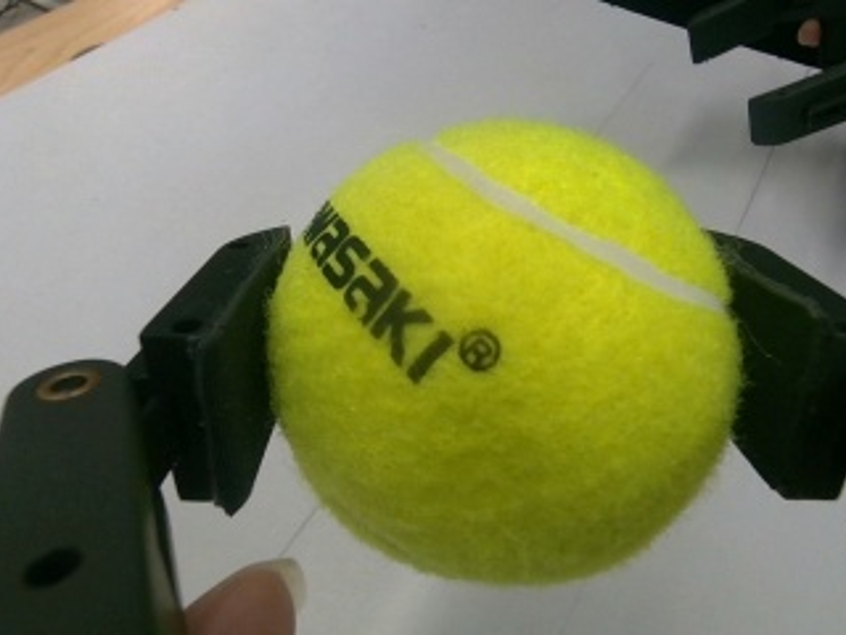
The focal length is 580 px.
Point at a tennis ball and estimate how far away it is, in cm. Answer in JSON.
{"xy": [506, 358], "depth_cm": 5.3}
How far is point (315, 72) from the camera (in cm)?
36.4
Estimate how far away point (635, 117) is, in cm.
35.9
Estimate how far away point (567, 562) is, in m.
0.062
